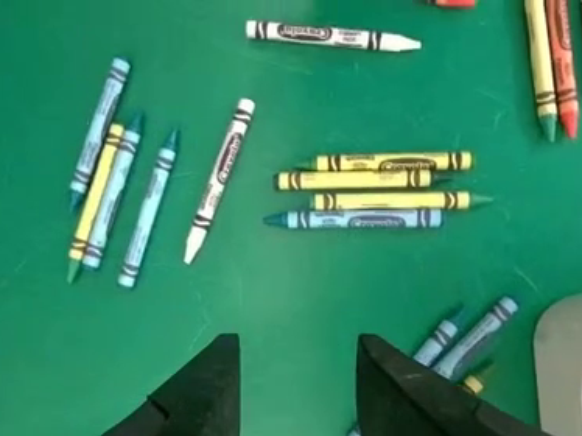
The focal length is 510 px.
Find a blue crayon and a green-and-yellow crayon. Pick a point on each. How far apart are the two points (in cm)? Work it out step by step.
Blue crayon: pixel (119, 64), depth ≈ 27.9 cm
Green-and-yellow crayon: pixel (115, 131), depth ≈ 27.8 cm
Gap across the image ≈ 3.8 cm
Depth gap = 27.9 - 27.8 = 0.1 cm
Straight-line distance = √(gap across the image² + depth gap²) = √(3.8² + 0.1²) = 3.8 cm
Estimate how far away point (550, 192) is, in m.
0.25
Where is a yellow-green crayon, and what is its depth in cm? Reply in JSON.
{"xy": [410, 178], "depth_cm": 25.7}
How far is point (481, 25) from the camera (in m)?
0.26
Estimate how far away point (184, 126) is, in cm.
28.0
